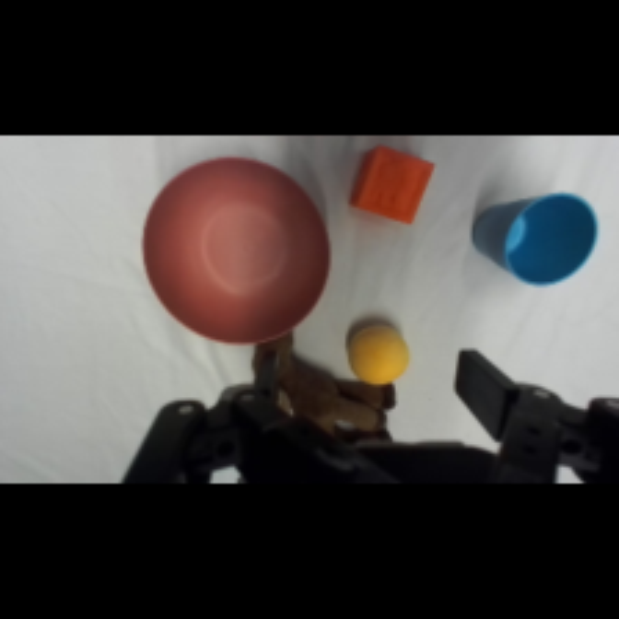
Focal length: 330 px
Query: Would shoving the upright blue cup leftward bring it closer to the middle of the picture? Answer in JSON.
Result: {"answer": "yes"}
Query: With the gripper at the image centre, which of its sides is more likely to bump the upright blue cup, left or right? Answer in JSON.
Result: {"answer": "right"}
